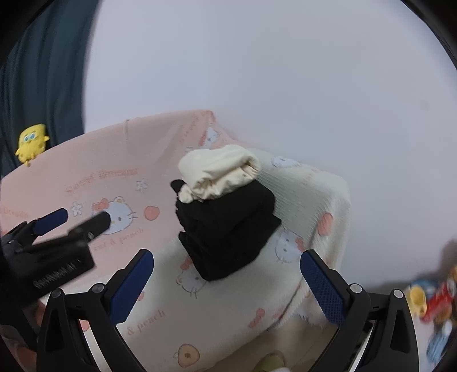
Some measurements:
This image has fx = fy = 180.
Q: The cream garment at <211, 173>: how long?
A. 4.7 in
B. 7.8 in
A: B
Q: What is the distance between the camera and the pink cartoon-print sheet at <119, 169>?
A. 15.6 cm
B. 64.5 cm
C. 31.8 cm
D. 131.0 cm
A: B
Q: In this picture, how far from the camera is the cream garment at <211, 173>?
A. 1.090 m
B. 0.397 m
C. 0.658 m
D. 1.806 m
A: B
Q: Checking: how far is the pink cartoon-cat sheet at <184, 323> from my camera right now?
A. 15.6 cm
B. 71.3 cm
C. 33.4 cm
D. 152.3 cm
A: C
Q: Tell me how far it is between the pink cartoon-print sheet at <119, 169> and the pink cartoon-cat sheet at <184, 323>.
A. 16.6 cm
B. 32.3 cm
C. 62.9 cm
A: C
